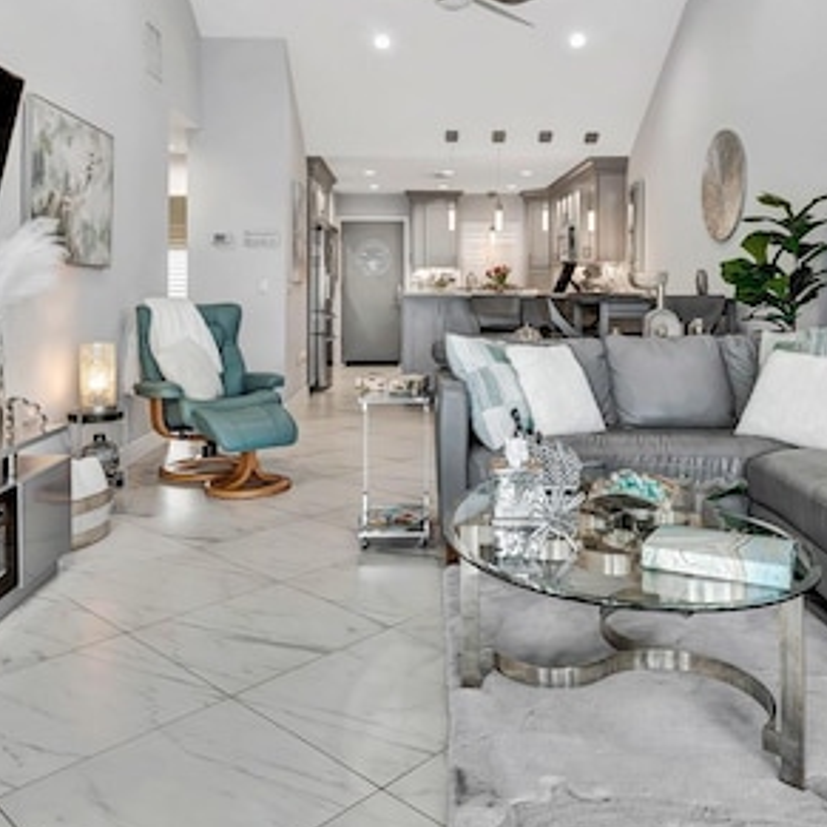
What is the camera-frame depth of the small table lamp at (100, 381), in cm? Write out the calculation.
Edge pixels: (98, 341), (98, 414)
Physical span parallel to the image plane: about 37.8 cm
Apparent span = 414 - 341 = 73 px
Focal length: about 870 px
Distance = focal length * physical span / apparent span = 870 * 37.8 / 73 = 450.5 cm
